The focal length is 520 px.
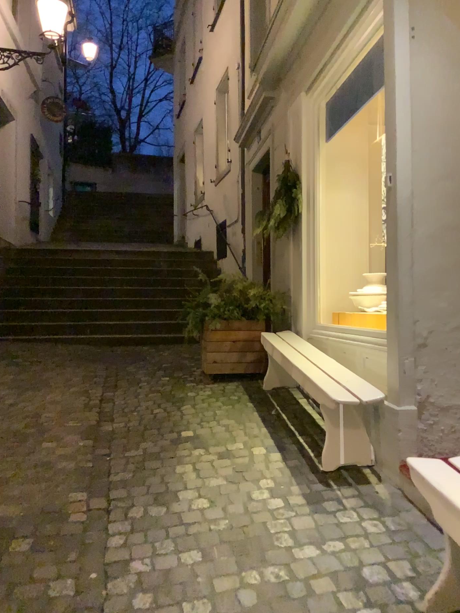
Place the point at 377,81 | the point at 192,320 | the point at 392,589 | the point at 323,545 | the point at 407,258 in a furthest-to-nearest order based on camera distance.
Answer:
the point at 192,320 > the point at 377,81 > the point at 407,258 > the point at 323,545 > the point at 392,589

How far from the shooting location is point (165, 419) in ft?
12.0

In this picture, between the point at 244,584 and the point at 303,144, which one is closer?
the point at 244,584

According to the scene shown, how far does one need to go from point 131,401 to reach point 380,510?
2.28 m

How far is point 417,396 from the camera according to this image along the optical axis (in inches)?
104

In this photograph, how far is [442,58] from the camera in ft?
8.67

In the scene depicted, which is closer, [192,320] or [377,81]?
[377,81]

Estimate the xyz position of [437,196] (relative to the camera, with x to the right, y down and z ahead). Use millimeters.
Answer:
(1045, -553, 2611)

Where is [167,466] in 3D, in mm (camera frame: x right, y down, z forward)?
(-343, 883, 2886)

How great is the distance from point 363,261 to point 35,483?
2978 millimetres

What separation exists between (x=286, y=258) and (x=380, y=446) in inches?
88.8

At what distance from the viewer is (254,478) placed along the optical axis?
269 cm

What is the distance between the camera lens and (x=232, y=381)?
449 cm

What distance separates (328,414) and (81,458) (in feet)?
4.69

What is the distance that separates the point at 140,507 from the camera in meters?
2.44

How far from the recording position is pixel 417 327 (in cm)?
263

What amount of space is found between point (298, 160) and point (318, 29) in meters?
0.98

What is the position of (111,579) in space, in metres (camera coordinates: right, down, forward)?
(-0.44, 1.01, 1.93)

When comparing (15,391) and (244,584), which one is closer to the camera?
(244,584)

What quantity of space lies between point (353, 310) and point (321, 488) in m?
1.98

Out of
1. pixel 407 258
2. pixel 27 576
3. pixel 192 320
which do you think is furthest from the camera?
pixel 192 320

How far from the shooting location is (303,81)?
4146mm

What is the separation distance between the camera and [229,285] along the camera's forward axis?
4.69m
